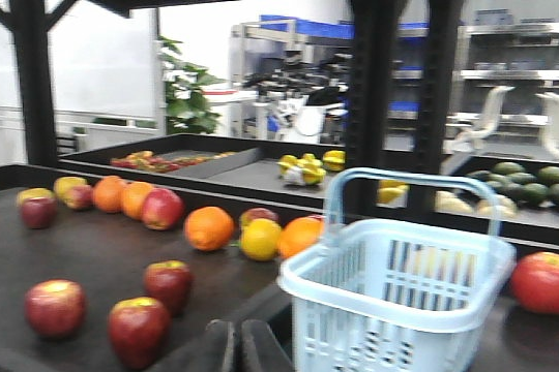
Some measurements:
What is the projected distance from the fingertips to the slotted basket along the approach direction?
Answer:
Approx. 29.0 centimeters.
Is the slotted basket on the gripper's right or left side?
Answer:
The slotted basket? right.
